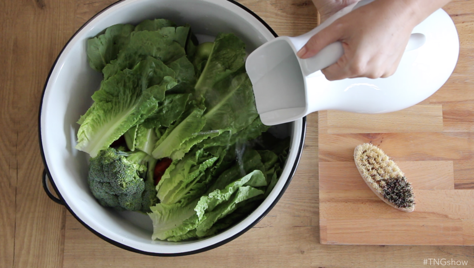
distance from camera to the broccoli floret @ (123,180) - 60.2 centimeters
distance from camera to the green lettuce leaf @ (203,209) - 58.1 centimeters
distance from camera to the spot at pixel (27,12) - 70.5 centimeters
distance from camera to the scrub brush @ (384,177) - 65.2 centimeters
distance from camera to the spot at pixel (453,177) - 66.1 centimeters
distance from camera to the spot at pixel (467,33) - 65.9 centimeters
